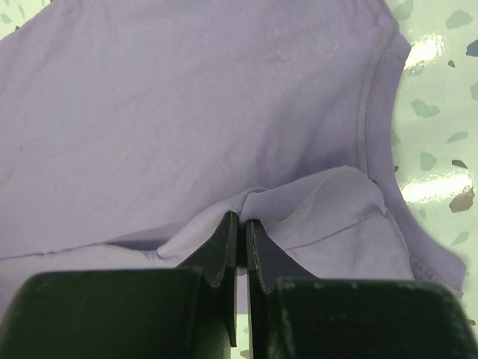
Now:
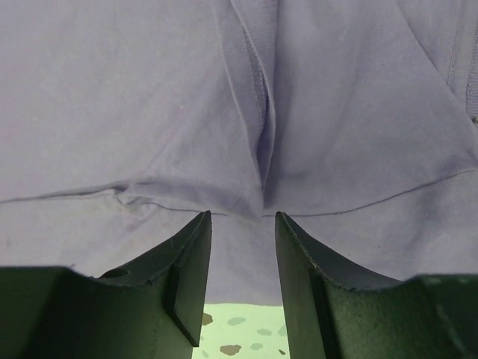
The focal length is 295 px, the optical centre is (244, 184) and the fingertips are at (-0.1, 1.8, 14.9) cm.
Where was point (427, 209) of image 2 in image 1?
[357, 240]
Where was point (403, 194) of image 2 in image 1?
[341, 230]
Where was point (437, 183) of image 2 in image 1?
[359, 223]
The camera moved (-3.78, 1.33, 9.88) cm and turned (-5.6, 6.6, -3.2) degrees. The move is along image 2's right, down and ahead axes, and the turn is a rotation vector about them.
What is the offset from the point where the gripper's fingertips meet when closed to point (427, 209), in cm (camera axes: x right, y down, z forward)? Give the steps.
Match in image 1: (357, 240)
Lens distortion: small
Without the rotation = (357, 240) rotated by (5.6, -6.6, 3.2) degrees = (316, 214)
Shift in x = 316 − 427 = -111 px
Pixels from centre = 316 − 244 = 72 px
Depth = (focal length × move right − pixels from centre × move ahead) / shift = (295 × (-3.78) − 72 × 9.88) / (-111) = (-1115.1 − 711.36) / (-111) = -1826.46 / (-111) = 16.5 cm
Right of the camera ≈ 10.4 cm
Down from the camera ≈ 1.4 cm
From the fingertips = (right, down, depth) − fingertips = (10.4, 1.4, 16.5) − (-0.1, 1.8, 14.9) = (10.5, -0.4, 1.6) cm
Between the fingers? no
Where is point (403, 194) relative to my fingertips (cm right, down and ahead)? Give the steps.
Match in image 1: (341, 230)
Lens distortion: small
Without the rotation = (341, 230) rotated by (5.6, -6.6, 3.2) degrees = (302, 204)
Shift in x = 302 − 403 = -101 px
Pixels from centre = 302 − 244 = 58 px
Depth = (focal length × move right − pixels from centre × move ahead) / shift = (295 × (-3.78) − 58 × 9.88) / (-101) = (-1115.1 − 573.04) / (-101) = -1688.14 / (-101) = 16.7 cm
Right of the camera = (x − centre x) × depth / focal length = (403 − 244) × 16.7 / 295 = 9.0 cm
Down from the camera = (y − centre y) × depth / focal length = (194 − 184) × 16.7 / 295 = 0.6 cm
From the fingertips = (right, down, depth) − fingertips = (9.0, 0.6, 16.7) − (-0.1, 1.8, 14.9) = (9.1, -1.2, 1.8) cm
Between the fingers? no
